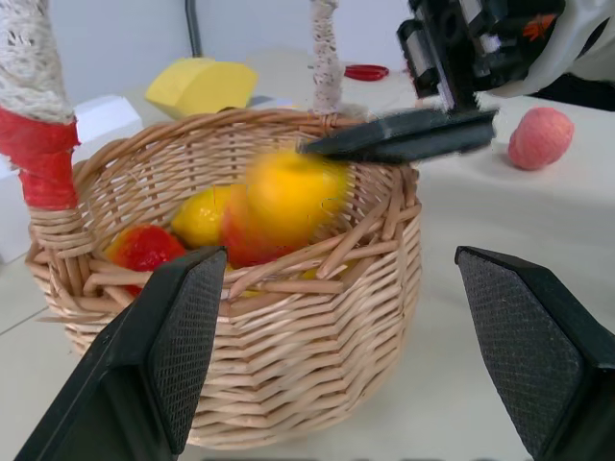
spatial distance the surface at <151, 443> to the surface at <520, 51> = 16.5 centimetres
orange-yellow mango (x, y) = <283, 197>
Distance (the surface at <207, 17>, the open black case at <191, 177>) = open black case not found
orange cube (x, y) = orange cube not found
